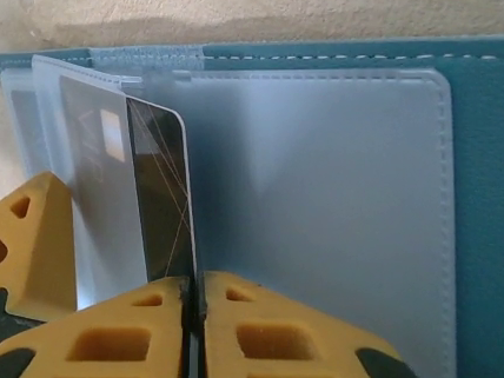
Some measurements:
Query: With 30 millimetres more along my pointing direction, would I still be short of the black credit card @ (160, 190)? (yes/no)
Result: No.
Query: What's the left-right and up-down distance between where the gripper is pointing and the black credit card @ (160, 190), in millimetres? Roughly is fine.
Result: 8 millimetres left, 15 millimetres up.
